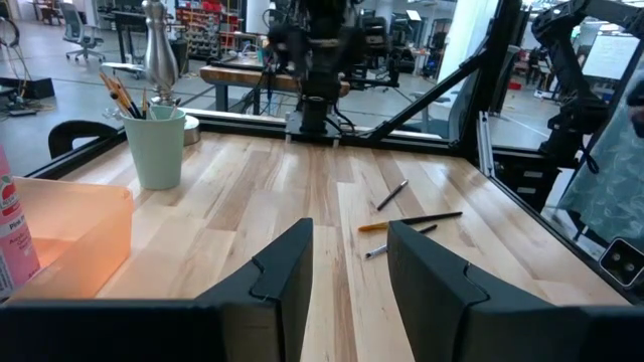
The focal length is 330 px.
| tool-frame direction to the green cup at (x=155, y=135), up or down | Down. |
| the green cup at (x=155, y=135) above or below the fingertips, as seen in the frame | Above. |
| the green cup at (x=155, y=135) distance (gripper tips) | 41.1 cm. |
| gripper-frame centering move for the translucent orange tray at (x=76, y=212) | Left 27.4 cm, down 8.9 cm. |
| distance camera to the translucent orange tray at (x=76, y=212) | 34.3 cm. |
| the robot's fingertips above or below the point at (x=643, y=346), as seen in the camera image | Above. |
